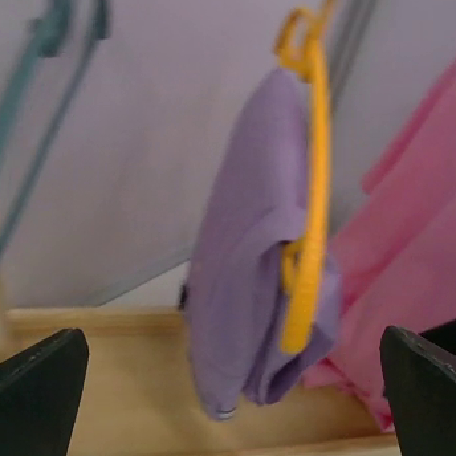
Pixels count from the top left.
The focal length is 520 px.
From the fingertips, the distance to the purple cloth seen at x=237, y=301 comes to 26.2 cm.
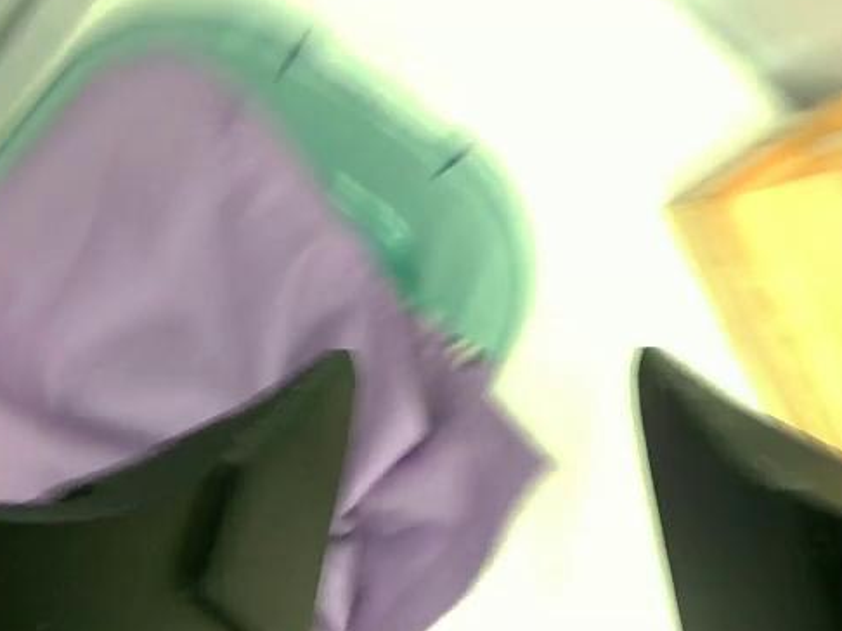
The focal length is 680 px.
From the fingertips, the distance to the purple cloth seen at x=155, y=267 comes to 19.2 cm.
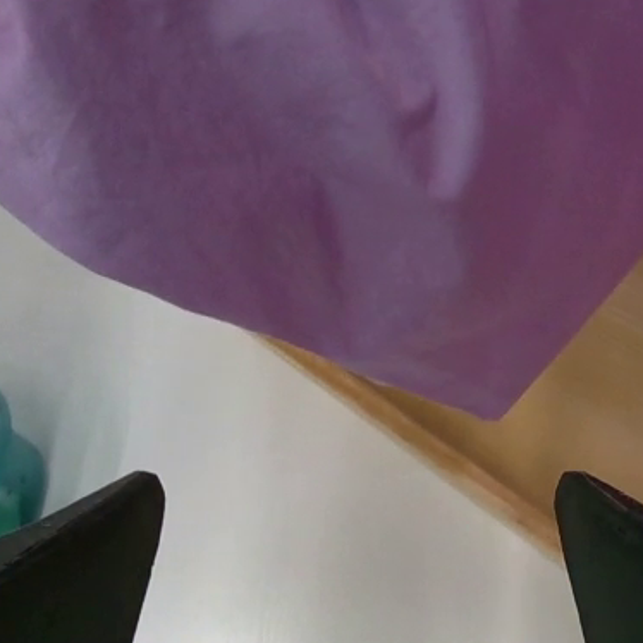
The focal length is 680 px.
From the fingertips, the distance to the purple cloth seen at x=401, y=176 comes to 8.0 cm.
